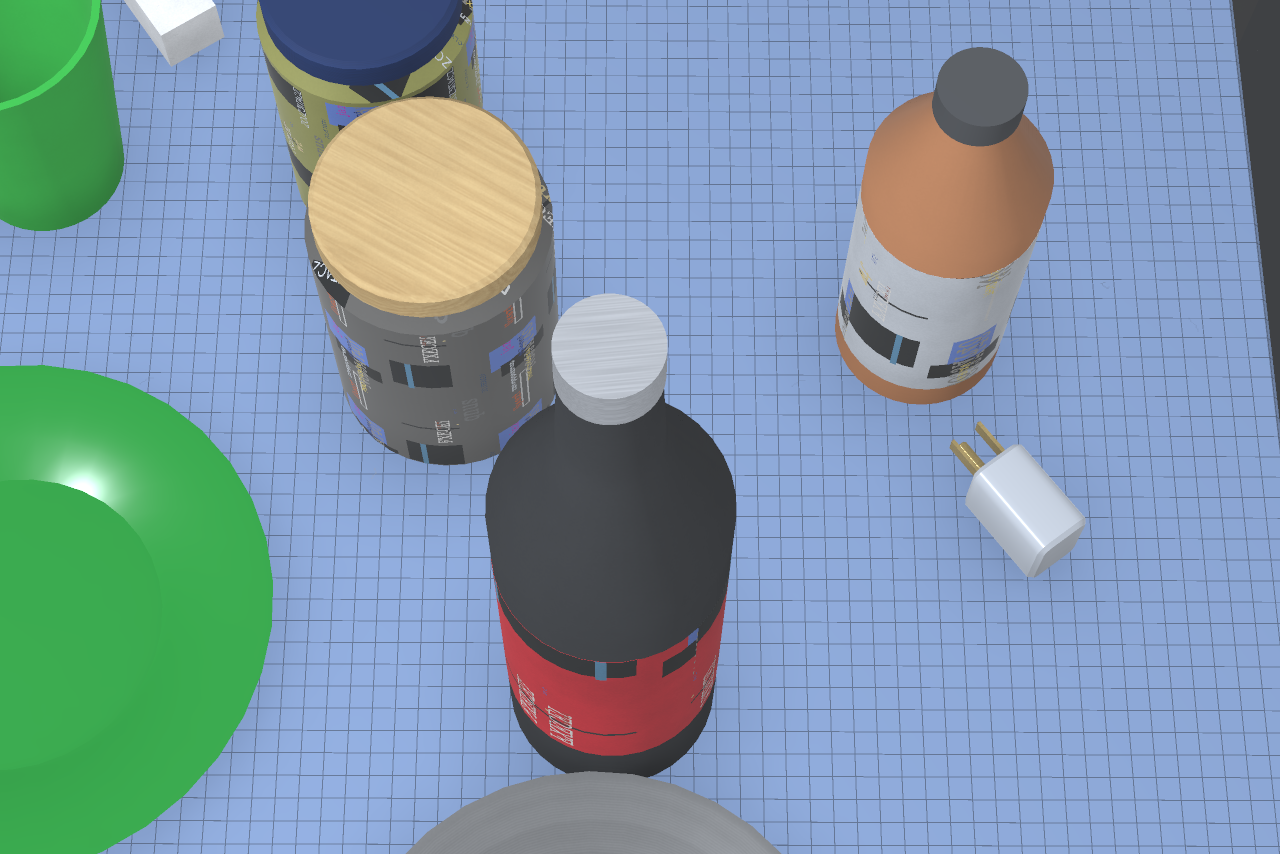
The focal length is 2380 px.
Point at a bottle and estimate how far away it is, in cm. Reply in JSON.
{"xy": [611, 552], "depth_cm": 68.2}
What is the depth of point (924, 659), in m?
0.895
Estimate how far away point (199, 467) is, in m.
0.908
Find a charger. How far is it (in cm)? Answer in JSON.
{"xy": [1020, 505], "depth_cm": 88.4}
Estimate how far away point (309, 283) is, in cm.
95.4
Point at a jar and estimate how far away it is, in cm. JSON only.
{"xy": [435, 277], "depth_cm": 79.5}
